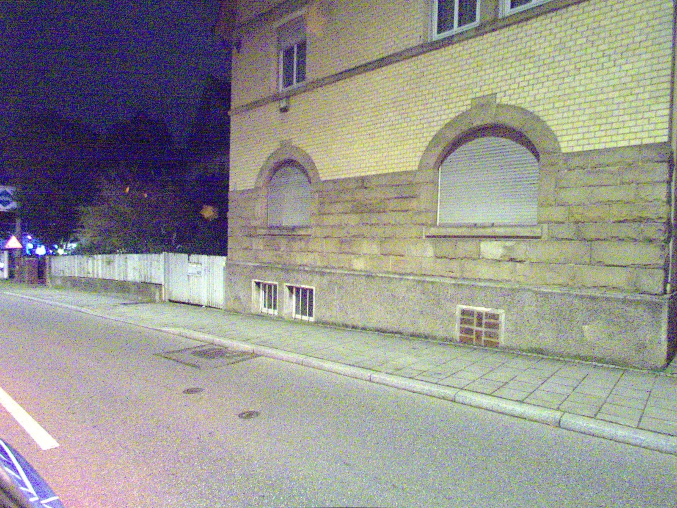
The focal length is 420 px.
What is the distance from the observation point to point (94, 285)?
17361 mm

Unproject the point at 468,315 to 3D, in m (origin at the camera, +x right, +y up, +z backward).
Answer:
(2.01, -0.92, -6.46)

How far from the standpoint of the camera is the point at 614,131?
521 cm

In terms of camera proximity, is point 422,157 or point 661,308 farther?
point 422,157

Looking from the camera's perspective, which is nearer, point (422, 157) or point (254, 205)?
point (422, 157)

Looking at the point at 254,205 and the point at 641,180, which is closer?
the point at 641,180

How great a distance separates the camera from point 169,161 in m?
41.2

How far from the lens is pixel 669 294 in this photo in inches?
189

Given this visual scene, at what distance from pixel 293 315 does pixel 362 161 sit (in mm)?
3731

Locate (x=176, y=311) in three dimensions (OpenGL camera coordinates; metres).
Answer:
(-4.32, -1.49, -11.38)

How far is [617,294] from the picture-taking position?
5135mm

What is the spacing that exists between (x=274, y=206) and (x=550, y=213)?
630 cm

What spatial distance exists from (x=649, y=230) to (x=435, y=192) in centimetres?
303

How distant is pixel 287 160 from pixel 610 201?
21.5 feet

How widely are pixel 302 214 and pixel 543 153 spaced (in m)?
5.06

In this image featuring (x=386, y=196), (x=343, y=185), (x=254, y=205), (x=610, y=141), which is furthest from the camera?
(x=254, y=205)

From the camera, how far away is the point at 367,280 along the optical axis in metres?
7.83

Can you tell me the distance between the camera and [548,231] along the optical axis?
5.71 metres

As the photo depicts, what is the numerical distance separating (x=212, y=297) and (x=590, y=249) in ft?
30.4

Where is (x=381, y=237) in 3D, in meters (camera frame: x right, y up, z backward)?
(0.79, 0.29, -7.66)

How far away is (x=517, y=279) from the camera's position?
6.01 m

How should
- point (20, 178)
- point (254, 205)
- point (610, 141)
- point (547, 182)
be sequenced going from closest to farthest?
1. point (610, 141)
2. point (547, 182)
3. point (254, 205)
4. point (20, 178)

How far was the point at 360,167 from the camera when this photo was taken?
801 centimetres
